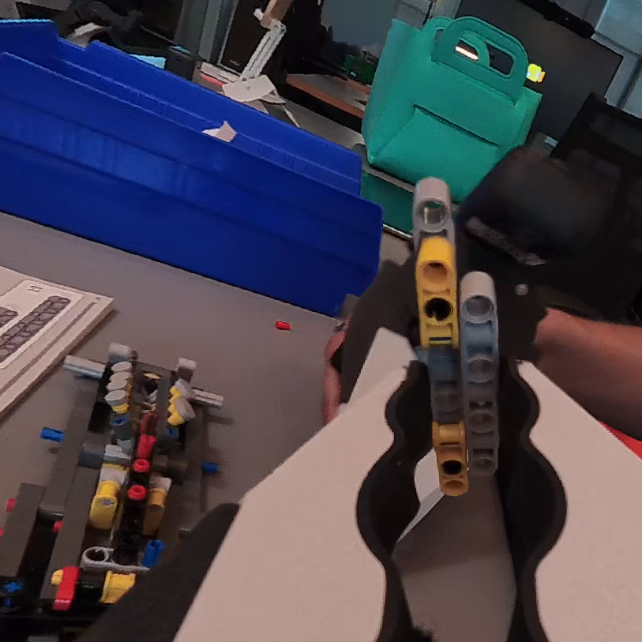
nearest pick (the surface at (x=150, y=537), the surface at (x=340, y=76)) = The surface at (x=150, y=537).
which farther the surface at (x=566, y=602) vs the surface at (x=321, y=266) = The surface at (x=321, y=266).
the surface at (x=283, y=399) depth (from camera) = 403 mm.
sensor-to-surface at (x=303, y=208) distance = 509 mm.
